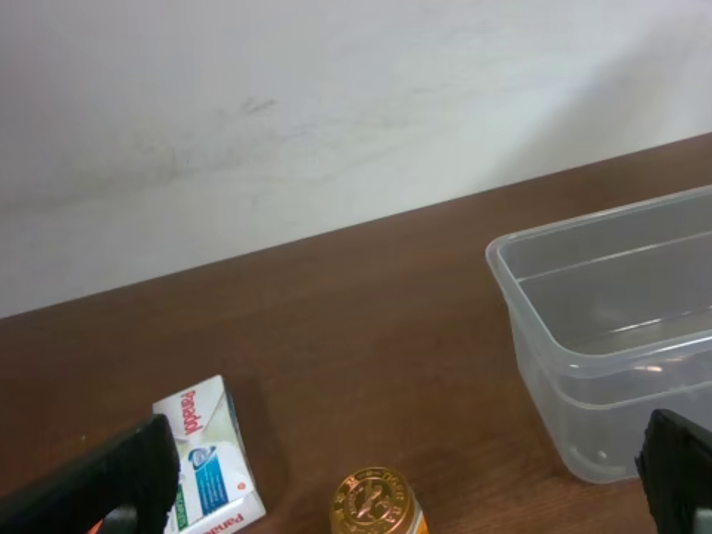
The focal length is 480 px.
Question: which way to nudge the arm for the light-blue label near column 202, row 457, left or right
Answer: Easy: left.

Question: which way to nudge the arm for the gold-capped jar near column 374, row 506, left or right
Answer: Easy: left.

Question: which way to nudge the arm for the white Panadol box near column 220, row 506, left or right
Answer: Easy: left.

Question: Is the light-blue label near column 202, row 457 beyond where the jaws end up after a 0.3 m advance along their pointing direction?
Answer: no

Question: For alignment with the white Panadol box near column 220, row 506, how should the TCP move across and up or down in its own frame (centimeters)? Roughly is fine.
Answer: It's 11 cm left and 16 cm down in the gripper's frame.

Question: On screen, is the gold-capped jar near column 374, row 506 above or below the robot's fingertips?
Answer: In the photo, the gold-capped jar near column 374, row 506 is below the robot's fingertips.

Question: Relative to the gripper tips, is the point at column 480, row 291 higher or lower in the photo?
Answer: In the photo, the point at column 480, row 291 appears higher than the gripper tips.

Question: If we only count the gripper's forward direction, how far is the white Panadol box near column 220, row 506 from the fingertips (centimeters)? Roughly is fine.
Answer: About 11 cm along the axis.

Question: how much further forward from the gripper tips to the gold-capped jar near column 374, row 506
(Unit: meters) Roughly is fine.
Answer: 0.08 m from the fingertips.

